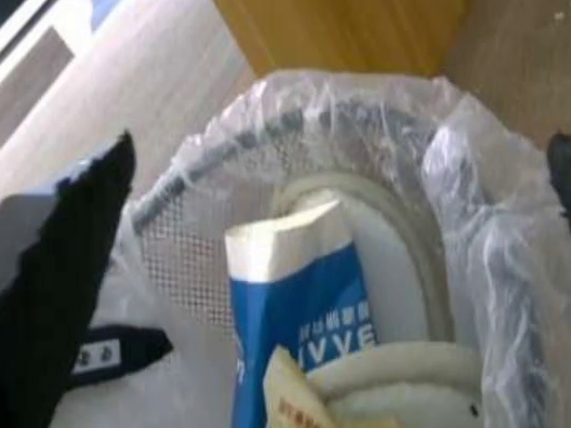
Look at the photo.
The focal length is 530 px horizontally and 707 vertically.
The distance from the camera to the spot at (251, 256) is 171 mm.
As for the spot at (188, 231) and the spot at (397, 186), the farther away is the spot at (188, 231).
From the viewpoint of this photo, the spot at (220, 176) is 233 mm away.
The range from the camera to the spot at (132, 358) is 251 mm.
